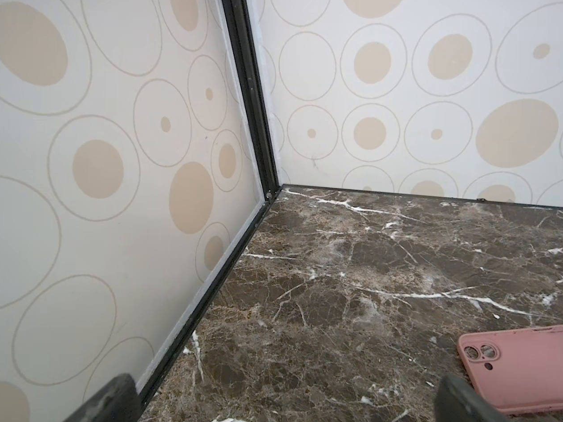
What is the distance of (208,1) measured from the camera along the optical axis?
46.9 centimetres

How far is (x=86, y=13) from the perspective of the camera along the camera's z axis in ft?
0.99

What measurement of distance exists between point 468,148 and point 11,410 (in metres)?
0.67

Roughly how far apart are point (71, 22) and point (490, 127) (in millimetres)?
566

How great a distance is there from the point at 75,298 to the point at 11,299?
0.06 m

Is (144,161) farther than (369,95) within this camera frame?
No

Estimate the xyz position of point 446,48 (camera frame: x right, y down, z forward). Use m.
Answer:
(0.244, -0.223, 0.444)

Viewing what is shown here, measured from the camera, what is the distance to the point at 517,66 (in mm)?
426

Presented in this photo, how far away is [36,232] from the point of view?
0.28m

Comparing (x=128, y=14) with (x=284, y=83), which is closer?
(x=128, y=14)

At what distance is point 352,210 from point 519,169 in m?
0.28

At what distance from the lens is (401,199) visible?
0.55 meters

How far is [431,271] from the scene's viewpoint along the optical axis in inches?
16.20

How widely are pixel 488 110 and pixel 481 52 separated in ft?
0.27

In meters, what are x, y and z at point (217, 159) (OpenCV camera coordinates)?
(-0.109, -0.082, 0.523)

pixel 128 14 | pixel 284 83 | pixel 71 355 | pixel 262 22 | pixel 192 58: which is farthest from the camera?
pixel 284 83

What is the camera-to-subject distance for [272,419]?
0.989ft

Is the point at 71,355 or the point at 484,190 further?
the point at 484,190

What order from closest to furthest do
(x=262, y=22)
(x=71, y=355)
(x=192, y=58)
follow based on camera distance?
(x=71, y=355)
(x=192, y=58)
(x=262, y=22)

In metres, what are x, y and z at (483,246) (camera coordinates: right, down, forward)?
(0.296, 0.049, 0.432)

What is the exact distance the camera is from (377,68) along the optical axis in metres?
0.49

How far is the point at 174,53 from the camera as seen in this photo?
1.354 ft

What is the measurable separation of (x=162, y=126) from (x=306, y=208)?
0.28 meters
